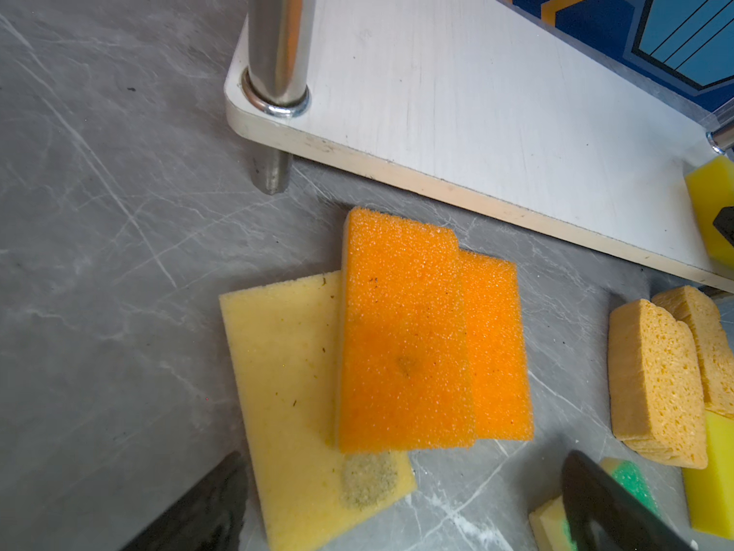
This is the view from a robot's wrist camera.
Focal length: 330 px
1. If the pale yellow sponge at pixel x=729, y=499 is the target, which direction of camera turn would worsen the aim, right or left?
Left
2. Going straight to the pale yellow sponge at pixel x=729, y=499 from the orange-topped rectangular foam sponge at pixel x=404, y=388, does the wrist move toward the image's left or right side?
Right
